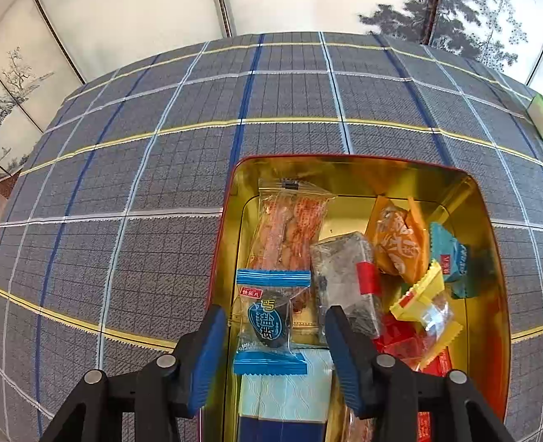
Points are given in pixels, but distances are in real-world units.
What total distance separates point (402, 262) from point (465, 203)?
79mm

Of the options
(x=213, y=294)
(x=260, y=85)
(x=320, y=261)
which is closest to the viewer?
(x=213, y=294)

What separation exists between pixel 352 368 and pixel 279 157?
0.428 ft

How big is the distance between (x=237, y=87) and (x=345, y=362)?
1.038ft

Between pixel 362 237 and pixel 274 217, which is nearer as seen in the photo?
pixel 362 237

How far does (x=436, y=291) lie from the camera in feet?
0.38

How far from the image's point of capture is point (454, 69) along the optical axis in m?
0.31

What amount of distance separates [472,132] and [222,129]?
0.30 meters

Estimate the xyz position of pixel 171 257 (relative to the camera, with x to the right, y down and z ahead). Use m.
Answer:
(-0.080, 0.027, 0.192)

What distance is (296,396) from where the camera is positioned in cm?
12.3

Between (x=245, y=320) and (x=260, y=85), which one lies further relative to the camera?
(x=260, y=85)

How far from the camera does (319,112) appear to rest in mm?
255

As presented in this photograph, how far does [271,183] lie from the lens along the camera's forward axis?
184 mm

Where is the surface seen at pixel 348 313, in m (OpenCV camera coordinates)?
(0.042, 0.050, 0.128)

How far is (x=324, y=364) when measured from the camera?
131mm

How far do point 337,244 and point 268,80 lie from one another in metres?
0.25

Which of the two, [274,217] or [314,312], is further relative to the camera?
[274,217]

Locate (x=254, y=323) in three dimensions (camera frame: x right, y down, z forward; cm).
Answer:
(-0.9, 5.5, 12.9)

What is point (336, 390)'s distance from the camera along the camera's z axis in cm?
12.3

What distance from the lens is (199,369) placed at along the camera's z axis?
7.0cm

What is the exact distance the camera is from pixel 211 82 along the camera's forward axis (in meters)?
0.31

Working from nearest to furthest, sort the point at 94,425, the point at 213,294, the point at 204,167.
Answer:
the point at 94,425 < the point at 213,294 < the point at 204,167

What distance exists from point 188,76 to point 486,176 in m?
0.41
